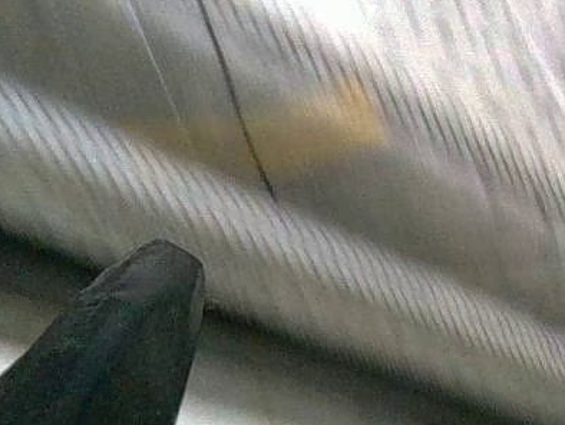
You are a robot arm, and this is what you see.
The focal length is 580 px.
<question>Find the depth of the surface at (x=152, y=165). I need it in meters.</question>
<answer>0.213 meters</answer>
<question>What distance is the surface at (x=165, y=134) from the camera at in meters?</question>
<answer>0.201 meters</answer>
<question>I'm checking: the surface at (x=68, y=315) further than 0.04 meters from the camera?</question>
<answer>yep</answer>
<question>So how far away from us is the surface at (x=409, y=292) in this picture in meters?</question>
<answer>0.252 meters</answer>
